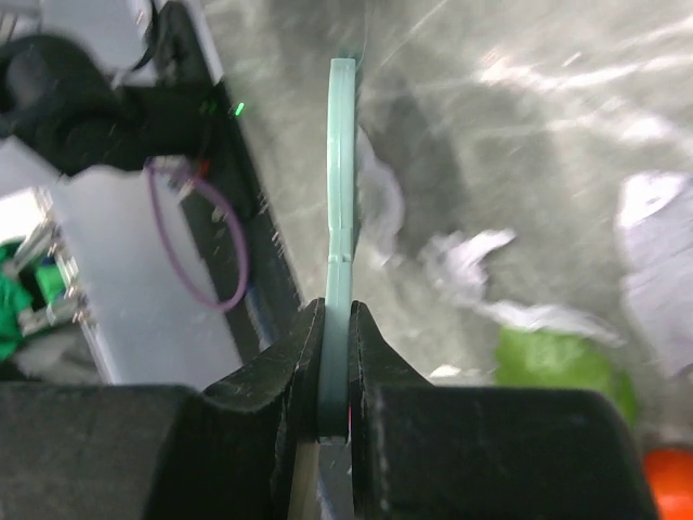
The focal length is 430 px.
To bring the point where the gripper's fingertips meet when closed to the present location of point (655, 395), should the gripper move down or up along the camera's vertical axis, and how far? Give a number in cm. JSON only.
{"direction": "down", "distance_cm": 5.2}

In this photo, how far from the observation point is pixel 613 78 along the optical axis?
0.637 ft

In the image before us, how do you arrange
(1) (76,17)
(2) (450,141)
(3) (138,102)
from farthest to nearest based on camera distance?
(1) (76,17) > (3) (138,102) > (2) (450,141)

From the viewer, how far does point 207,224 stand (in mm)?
418

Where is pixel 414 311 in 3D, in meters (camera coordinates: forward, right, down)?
(0.297, 0.041, 0.037)

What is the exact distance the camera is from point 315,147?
0.316m

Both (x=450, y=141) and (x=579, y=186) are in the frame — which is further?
(x=450, y=141)

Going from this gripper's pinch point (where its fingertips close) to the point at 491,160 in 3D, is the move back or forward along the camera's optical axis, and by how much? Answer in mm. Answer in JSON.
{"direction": "forward", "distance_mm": 89}

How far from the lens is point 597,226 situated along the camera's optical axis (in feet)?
0.701

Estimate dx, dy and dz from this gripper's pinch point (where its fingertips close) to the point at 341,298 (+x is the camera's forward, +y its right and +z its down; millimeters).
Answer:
(-12, 1, -5)

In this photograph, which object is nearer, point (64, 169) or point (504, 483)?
point (504, 483)

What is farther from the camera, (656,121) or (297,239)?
(297,239)

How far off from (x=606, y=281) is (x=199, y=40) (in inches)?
14.15

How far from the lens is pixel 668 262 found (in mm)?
189

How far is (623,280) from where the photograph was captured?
0.695 feet

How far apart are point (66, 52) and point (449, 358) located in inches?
12.87

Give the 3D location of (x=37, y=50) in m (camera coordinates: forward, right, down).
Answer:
(0.271, -0.204, -0.133)

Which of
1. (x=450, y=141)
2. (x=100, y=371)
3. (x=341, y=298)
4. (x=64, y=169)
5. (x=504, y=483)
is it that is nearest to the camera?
(x=504, y=483)

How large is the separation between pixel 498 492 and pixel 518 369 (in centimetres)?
22.3

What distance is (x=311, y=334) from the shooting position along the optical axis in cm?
10.7

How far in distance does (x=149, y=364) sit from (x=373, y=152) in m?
0.478

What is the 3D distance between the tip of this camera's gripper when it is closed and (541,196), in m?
0.140

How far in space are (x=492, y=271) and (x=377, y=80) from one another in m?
0.139

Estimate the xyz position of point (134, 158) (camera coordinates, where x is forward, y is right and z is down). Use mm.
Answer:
(322, -167, -75)

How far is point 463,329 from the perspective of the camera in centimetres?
27.6

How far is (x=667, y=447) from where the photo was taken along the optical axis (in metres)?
0.218

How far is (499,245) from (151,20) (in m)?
0.373
